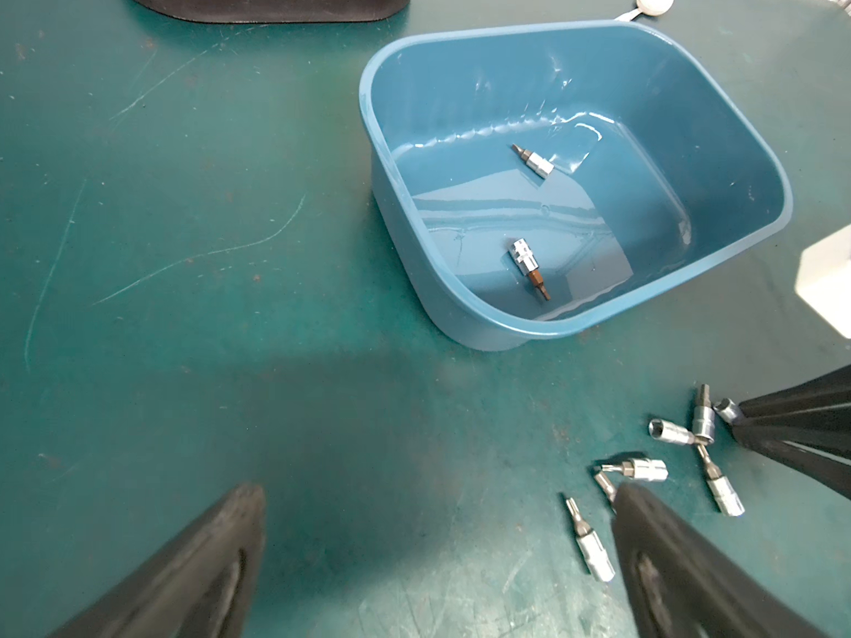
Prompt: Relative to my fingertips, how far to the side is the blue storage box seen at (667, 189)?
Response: 17.2cm to the right.

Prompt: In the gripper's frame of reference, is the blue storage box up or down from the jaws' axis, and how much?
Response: 3.2cm up.

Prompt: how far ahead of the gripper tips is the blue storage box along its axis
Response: 22.2cm.

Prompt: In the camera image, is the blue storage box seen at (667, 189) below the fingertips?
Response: No.

